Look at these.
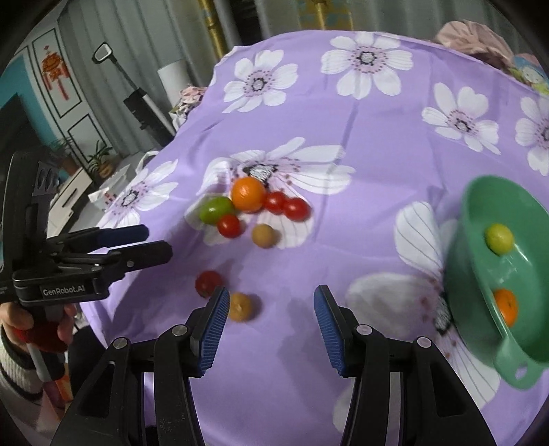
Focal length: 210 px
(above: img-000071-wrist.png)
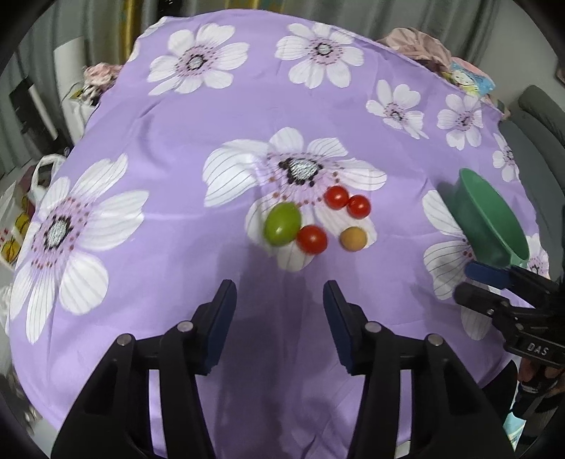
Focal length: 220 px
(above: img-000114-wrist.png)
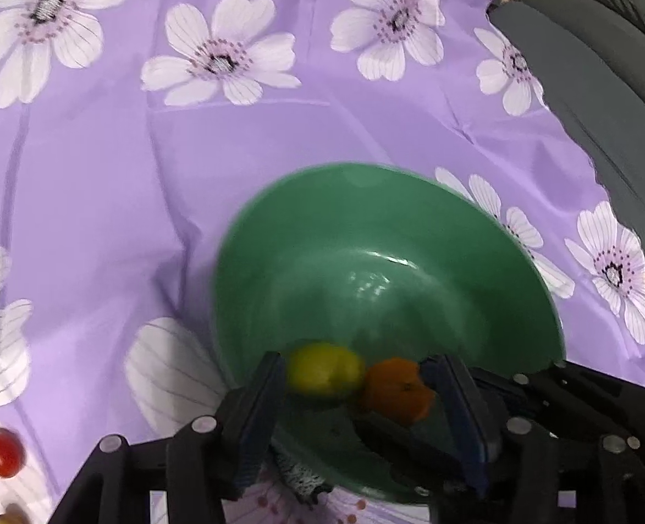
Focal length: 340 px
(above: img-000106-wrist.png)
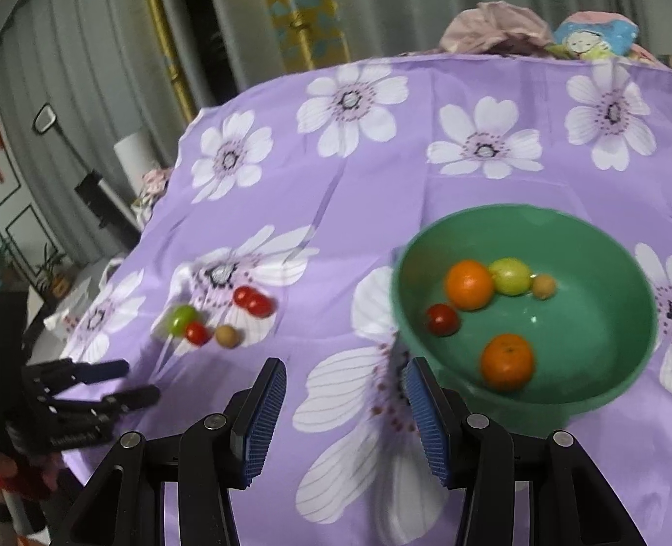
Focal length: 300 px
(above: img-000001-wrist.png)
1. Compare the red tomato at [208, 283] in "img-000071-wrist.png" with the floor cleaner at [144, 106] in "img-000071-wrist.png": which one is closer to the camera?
Between the red tomato at [208, 283] in "img-000071-wrist.png" and the floor cleaner at [144, 106] in "img-000071-wrist.png", the lens is nearest to the red tomato.
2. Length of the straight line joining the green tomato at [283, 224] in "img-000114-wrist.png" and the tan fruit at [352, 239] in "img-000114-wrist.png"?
The segment joining the green tomato at [283, 224] in "img-000114-wrist.png" and the tan fruit at [352, 239] in "img-000114-wrist.png" has a length of 7.1 cm.
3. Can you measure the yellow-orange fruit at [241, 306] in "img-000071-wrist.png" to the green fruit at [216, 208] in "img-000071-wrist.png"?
The segment joining the yellow-orange fruit at [241, 306] in "img-000071-wrist.png" and the green fruit at [216, 208] in "img-000071-wrist.png" has a length of 12.2 cm.
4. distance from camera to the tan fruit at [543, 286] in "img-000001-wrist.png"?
The depth of the tan fruit at [543, 286] in "img-000001-wrist.png" is 22.5 cm.
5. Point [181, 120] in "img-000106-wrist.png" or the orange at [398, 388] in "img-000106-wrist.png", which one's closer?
Comparing how far the orange at [398, 388] in "img-000106-wrist.png" and point [181, 120] in "img-000106-wrist.png" are from the camera, the nearer is the orange at [398, 388] in "img-000106-wrist.png".
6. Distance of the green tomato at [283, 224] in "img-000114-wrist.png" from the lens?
The camera depth at the green tomato at [283, 224] in "img-000114-wrist.png" is 18.6 cm.
